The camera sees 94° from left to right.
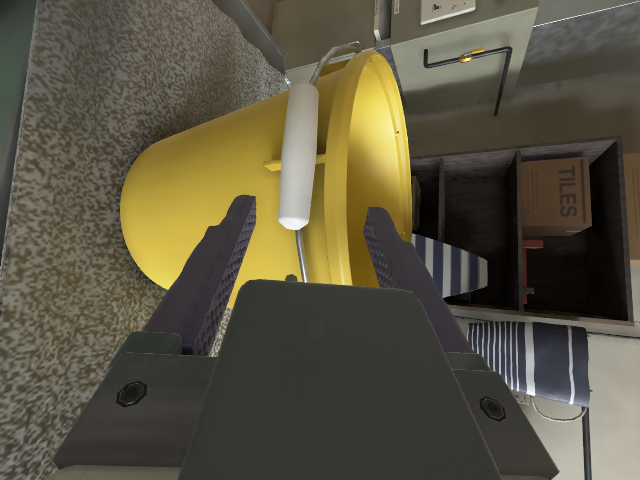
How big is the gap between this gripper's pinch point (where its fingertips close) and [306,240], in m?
0.03

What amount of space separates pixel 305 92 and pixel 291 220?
76mm

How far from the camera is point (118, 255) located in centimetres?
31.3

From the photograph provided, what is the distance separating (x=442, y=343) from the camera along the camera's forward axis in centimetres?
8.4

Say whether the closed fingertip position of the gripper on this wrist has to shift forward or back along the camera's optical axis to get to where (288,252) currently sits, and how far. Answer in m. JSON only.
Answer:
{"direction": "forward", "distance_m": 0.037}

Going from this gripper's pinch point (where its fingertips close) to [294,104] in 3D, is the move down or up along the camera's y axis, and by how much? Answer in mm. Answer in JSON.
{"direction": "up", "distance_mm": 65}

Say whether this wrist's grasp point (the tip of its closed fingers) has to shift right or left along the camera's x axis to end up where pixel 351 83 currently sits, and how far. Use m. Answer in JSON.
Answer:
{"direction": "right", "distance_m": 0.025}

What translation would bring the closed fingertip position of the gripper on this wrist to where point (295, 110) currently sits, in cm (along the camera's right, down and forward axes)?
(-0.9, -6.1, 0.5)

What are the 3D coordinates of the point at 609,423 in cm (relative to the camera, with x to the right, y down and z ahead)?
(154.5, 98.0, 159.3)

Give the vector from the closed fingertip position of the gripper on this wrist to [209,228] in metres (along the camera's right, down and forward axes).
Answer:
(-0.042, 0.009, -0.043)

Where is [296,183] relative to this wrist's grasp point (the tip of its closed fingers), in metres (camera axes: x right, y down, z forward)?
(-0.008, -0.017, -0.001)

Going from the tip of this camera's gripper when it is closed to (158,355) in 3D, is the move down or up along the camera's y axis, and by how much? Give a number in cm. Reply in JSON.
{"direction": "down", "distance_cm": 3.8}

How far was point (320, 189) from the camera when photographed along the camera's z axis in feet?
0.60

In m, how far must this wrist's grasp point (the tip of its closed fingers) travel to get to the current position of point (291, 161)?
0.03

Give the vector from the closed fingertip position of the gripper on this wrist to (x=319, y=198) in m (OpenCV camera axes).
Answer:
(0.004, -0.011, 0.017)

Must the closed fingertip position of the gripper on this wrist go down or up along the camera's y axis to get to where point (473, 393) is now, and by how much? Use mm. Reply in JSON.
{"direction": "down", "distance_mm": 45}

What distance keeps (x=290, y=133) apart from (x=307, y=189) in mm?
34

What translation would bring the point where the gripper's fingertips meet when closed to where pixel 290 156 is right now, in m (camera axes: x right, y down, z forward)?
(-0.012, -0.033, 0.001)

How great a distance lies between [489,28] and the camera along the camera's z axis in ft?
4.91
